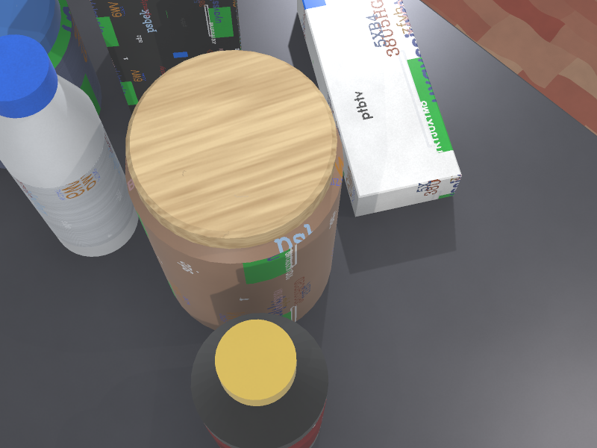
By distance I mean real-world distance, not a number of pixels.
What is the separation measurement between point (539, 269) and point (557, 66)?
33.60 inches

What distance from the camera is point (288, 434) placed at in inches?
12.86

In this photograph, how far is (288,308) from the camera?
1.307ft

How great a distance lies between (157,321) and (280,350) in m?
0.147

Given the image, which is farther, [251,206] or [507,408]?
[507,408]

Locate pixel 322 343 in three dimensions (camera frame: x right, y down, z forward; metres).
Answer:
(0.012, 0.062, 0.432)

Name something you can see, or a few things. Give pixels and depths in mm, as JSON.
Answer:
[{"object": "jar", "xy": [237, 184], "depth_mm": 312}]

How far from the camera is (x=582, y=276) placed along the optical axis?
446 mm

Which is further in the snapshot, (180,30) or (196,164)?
(180,30)

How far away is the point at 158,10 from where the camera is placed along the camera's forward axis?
370mm

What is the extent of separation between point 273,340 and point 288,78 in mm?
104

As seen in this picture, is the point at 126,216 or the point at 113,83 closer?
the point at 126,216

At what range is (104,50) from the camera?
49.9 centimetres

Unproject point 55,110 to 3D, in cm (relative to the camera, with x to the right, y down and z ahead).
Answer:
(-9.8, -4.6, 33.5)

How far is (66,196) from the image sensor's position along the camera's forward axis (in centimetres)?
37.6

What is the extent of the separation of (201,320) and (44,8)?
170 millimetres

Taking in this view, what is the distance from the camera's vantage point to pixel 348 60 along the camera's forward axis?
1.525 feet

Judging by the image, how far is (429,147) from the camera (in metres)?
0.445
